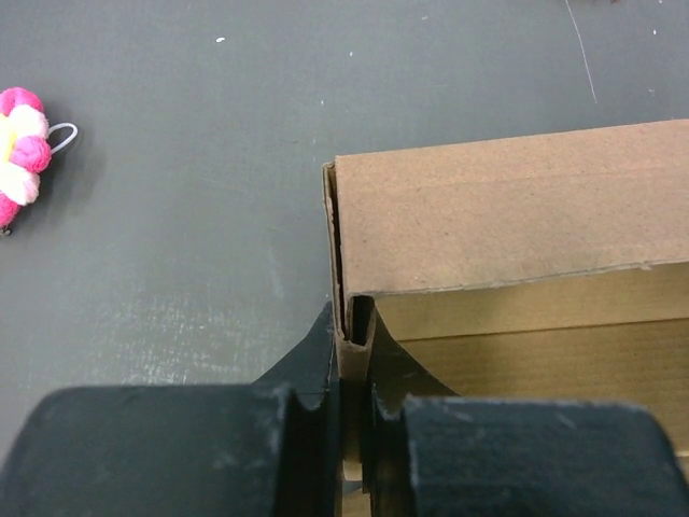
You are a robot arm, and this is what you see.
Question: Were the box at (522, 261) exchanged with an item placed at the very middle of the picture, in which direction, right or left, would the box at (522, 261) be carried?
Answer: left

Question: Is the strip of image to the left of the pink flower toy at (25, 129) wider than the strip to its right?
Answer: no

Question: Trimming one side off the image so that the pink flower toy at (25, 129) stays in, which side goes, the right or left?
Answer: right

